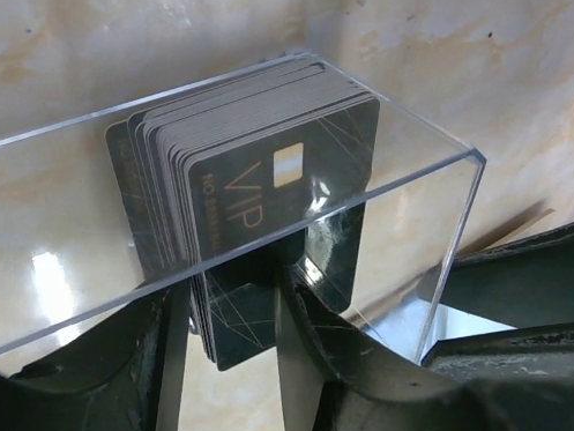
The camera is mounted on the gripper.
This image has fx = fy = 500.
What depth does the camera see the cards @ 274,186 at? Round it.
Depth: 13cm.

Is pixel 564,19 nearer the camera than pixel 568,359, or is it the reverse?
Pixel 568,359, it seems.

I'm wondering how far the cards @ 274,186 is from pixel 568,359. Round it.
8cm or so.

Let me know the depth of pixel 180,214. Round it.
About 12cm.

which of pixel 544,36 and pixel 56,203 does the camera see from farther away
It would be pixel 544,36.

I'd like the distance from the camera to pixel 128,393. Round it.
About 6cm from the camera.

